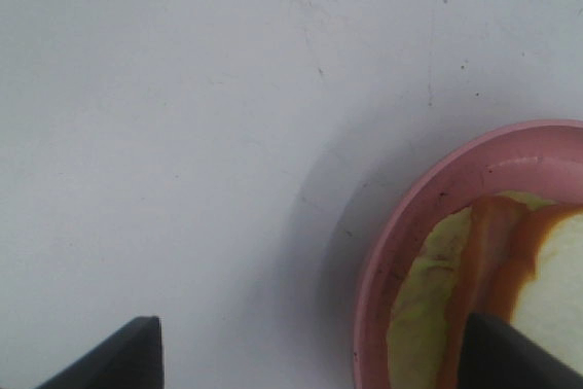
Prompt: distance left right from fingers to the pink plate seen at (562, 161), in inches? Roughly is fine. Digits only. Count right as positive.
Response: 5

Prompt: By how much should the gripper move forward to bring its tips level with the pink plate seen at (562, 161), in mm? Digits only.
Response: 149

